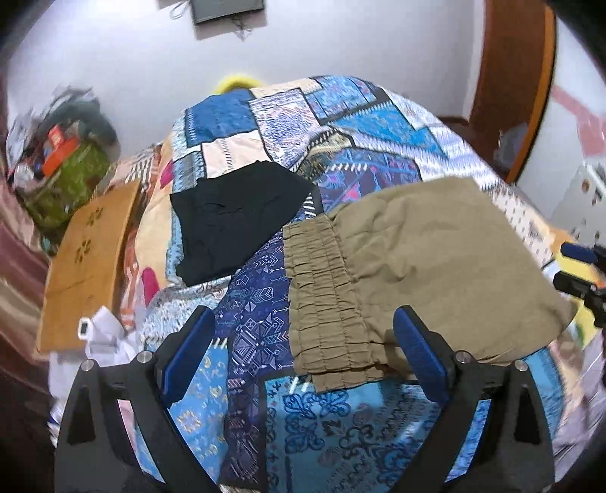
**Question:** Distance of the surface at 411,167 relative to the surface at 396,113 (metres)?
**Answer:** 0.295

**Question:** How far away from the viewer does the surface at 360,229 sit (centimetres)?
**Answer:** 22.9

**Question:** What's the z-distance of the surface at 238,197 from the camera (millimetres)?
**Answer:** 448

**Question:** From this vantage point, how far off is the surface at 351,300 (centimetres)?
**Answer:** 17.1

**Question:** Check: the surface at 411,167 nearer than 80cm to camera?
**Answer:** yes

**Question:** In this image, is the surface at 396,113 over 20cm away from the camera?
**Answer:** yes

